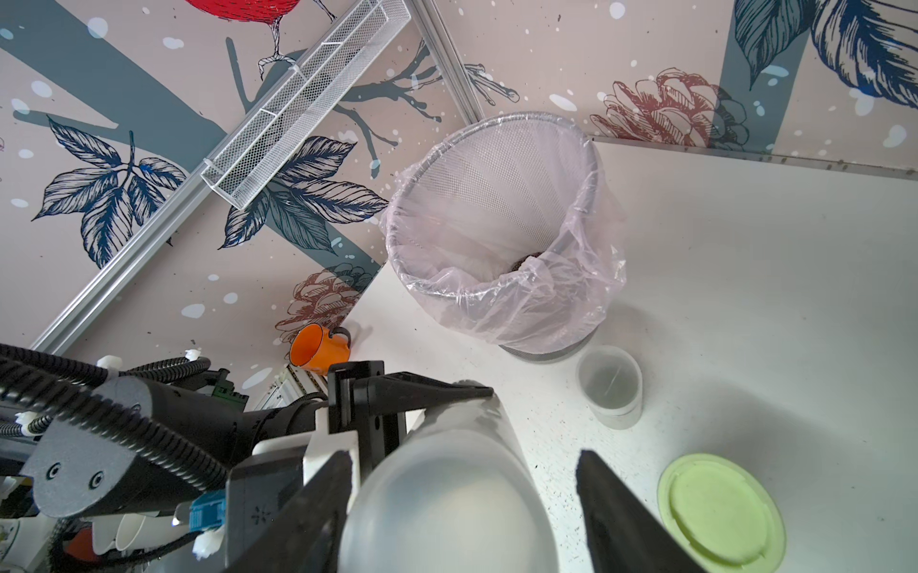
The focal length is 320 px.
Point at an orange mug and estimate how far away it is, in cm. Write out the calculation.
Pixel: (320, 349)
Opposite edges: (291, 346), (349, 353)
Span in pixels = √((349 - 291)² + (353 - 346)²) = 58 px
Real span ≈ 11.8 cm
Distance from the camera = focal length × real span / span in pixels = 320 × 11.8 / 58 = 65.1 cm
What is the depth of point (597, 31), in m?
0.546
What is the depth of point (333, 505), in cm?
8.5
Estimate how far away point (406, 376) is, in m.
0.221
